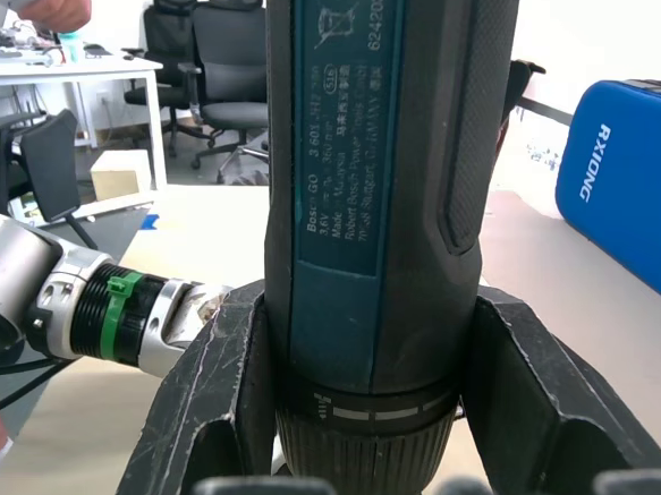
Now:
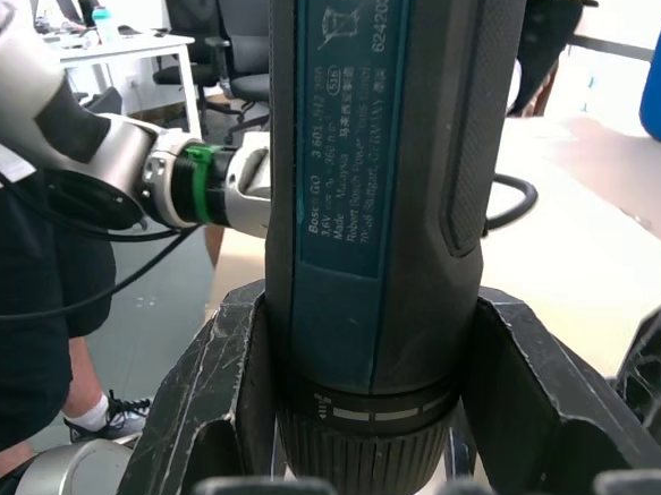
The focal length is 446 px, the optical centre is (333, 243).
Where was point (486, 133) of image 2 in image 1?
on the gripper
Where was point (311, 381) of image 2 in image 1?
on the gripper
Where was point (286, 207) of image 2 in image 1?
on the gripper
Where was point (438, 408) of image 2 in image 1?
on the gripper
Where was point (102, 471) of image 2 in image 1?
out of view
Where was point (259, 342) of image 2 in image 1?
on the gripper
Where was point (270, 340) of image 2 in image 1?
on the gripper
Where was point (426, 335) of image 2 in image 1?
on the gripper
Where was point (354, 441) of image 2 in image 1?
on the gripper
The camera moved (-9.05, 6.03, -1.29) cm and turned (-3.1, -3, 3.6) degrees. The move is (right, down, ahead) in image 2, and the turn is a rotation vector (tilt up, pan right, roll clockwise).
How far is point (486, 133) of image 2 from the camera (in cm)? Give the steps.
Same point in image 1: it moves with the camera, so can't triangulate
Estimated depth ≈ 6.2 cm
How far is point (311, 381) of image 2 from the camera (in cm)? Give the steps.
Same point in image 1: it moves with the camera, so can't triangulate
Estimated depth ≈ 7.6 cm
